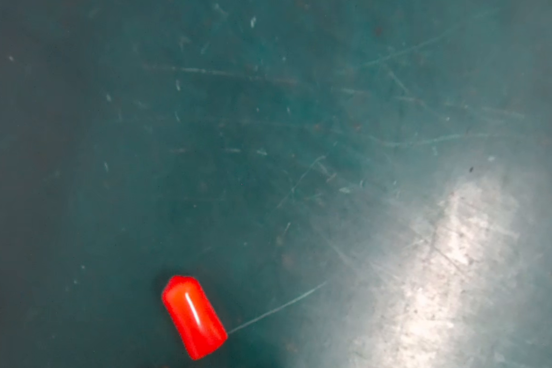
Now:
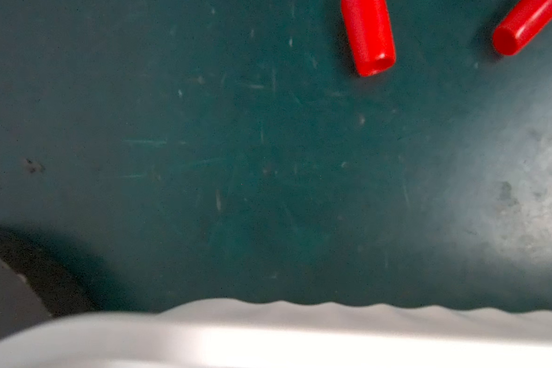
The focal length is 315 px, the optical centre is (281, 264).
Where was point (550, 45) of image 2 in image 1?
out of view
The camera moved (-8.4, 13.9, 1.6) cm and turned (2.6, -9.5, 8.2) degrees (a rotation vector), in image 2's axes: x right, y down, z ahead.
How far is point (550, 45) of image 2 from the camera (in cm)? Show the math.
Same point in image 1: out of view, so can't triangulate
Estimated depth ≈ 9.3 cm
